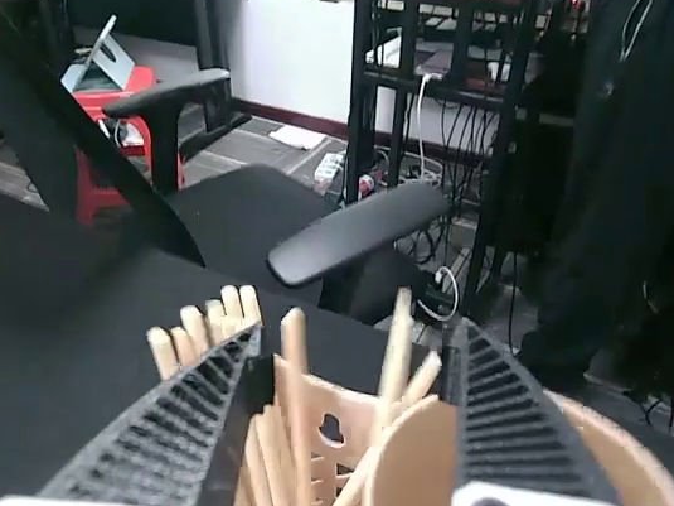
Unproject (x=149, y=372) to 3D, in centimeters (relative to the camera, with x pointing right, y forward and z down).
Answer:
(-12.9, 39.2, 8.2)

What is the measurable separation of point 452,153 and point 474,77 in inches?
13.91

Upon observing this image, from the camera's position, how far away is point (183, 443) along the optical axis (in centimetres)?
9.0

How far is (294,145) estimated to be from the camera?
1931mm

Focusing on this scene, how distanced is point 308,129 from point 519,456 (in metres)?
1.999

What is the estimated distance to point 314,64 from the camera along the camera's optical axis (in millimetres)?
1846

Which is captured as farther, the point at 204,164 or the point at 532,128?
the point at 204,164

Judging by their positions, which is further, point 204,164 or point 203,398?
point 204,164

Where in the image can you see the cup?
(415, 482)

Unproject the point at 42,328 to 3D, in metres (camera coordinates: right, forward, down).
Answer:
(-0.221, 0.423, 0.057)

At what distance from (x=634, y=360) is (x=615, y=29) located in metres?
0.715

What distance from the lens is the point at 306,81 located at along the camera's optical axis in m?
1.897

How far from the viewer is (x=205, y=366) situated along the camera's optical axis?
10.8 centimetres

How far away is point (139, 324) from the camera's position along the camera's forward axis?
0.427 meters

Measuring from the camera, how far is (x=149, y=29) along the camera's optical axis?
176.8 cm

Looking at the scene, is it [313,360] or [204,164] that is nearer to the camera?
[313,360]

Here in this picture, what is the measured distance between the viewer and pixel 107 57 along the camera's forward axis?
1.624 metres

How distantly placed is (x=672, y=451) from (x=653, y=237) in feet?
1.719
